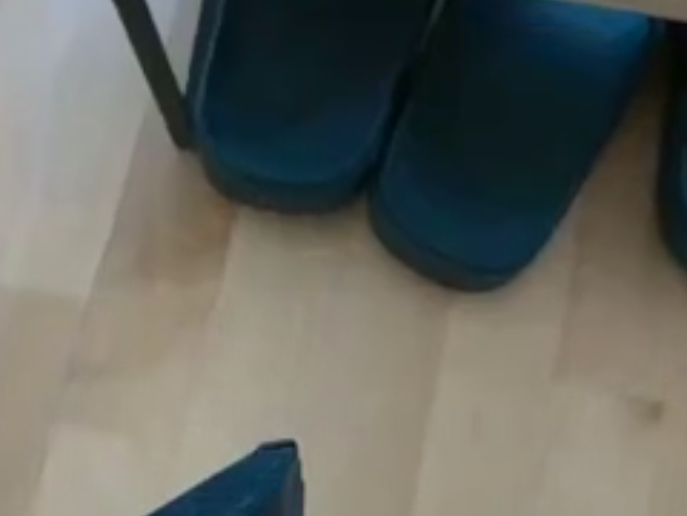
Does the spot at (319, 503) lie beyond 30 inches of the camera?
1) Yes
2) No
2

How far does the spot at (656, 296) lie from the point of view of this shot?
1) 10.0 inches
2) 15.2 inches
2

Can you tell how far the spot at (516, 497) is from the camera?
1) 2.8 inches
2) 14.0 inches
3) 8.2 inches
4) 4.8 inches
2

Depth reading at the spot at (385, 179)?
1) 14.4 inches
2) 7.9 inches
1

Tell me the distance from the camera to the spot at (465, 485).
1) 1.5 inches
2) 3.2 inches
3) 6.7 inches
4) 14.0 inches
4

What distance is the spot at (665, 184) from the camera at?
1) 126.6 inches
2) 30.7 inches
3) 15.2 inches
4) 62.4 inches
3

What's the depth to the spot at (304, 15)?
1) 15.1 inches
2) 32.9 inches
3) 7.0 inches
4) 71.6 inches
1

